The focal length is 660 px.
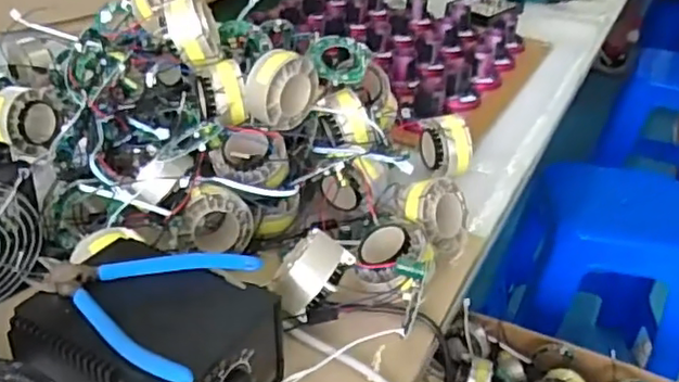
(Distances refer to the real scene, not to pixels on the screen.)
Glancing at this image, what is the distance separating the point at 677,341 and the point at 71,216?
1148 mm

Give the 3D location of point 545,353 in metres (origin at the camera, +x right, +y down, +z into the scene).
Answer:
(0.310, 0.247, 1.008)

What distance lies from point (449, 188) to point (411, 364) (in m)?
0.170

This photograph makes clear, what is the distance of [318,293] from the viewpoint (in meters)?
0.500

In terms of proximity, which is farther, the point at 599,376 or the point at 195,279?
the point at 599,376

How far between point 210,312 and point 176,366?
0.053 metres

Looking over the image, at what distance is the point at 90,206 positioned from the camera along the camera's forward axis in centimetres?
63.3

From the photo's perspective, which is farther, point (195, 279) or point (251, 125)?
point (251, 125)

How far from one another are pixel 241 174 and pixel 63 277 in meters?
0.201

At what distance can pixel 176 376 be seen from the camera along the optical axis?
35.5cm

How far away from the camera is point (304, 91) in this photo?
601 millimetres

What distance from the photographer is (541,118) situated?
0.958 metres

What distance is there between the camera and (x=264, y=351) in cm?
43.8

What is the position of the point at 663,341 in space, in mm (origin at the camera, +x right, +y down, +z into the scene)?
(627, 293, 1305)

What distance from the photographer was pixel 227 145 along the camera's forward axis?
0.585 metres

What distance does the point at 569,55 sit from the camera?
1.060 meters

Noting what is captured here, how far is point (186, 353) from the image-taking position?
366 millimetres

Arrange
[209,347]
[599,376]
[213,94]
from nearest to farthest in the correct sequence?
[209,347] < [213,94] < [599,376]

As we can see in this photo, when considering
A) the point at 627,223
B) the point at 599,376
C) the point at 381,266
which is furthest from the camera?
the point at 627,223

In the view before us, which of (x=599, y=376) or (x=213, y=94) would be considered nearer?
(x=213, y=94)

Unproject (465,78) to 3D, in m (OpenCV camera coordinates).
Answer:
(0.167, -0.149, 0.899)

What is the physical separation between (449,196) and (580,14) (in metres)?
0.853

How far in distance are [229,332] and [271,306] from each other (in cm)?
4.7
